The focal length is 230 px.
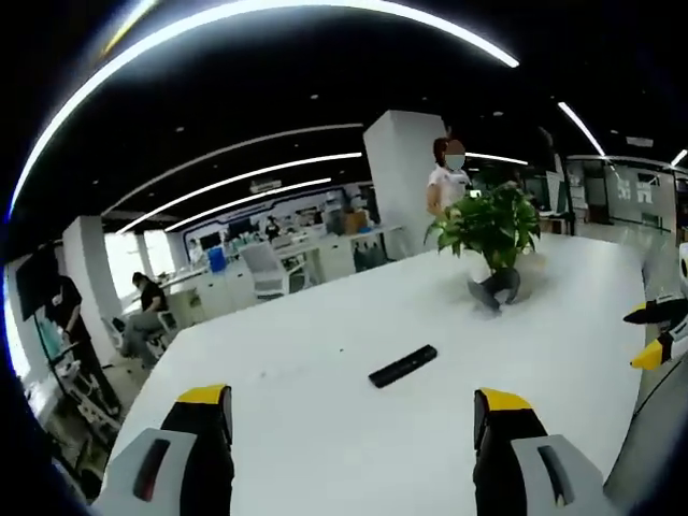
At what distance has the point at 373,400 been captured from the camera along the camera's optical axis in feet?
1.169

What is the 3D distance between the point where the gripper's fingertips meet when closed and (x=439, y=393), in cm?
29.5

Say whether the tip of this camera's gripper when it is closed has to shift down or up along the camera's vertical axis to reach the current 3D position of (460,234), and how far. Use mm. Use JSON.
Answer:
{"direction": "up", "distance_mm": 170}

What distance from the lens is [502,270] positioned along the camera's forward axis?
0.565m

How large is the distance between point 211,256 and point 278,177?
2.404m

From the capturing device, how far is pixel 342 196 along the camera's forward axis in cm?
448.1

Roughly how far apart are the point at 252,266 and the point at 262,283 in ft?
0.644

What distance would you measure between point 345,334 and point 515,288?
493 mm

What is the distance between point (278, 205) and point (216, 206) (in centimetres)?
146.6

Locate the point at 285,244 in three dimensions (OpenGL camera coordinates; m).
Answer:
(-1.036, 0.459, -3.223)

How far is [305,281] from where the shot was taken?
2.194 m

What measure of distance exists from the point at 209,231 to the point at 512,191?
5174 mm

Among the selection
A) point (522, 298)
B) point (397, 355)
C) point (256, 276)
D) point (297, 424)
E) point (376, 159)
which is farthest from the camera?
point (376, 159)

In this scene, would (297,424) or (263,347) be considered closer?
(297,424)

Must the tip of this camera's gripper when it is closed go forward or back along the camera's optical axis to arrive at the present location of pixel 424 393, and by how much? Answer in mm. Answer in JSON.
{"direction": "forward", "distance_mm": 219}

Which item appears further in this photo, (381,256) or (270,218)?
(270,218)

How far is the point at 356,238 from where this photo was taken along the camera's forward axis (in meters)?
2.762

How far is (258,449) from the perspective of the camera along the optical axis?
27.0cm

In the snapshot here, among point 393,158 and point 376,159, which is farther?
point 376,159

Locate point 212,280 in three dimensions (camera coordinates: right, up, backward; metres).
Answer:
(-1.639, -0.049, -2.231)

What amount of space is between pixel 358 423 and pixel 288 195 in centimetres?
470.6

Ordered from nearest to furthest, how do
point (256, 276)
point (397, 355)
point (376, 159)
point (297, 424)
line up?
point (297, 424), point (397, 355), point (256, 276), point (376, 159)

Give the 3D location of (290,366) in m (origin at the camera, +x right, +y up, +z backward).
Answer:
(-0.156, -0.217, -0.502)

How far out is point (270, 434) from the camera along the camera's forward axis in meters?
0.303

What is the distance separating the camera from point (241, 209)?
4.223 meters

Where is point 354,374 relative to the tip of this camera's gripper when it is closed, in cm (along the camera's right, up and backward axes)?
(-0.1, -15.2, -31.1)

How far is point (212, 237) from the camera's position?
4096mm
